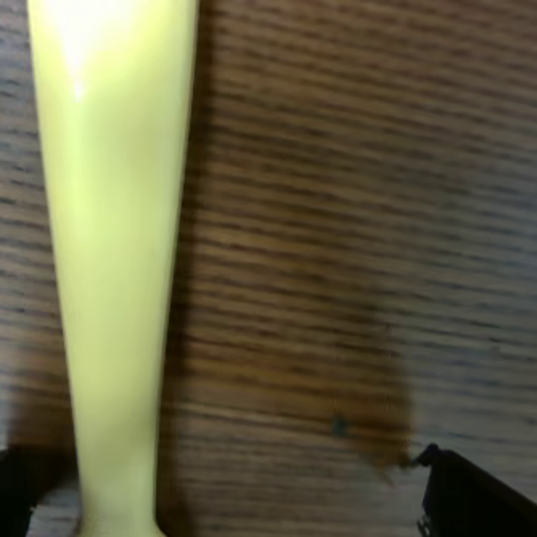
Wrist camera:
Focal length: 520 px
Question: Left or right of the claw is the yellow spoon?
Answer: My answer: left.

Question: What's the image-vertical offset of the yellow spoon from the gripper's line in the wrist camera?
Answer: Move 7.1 cm up.

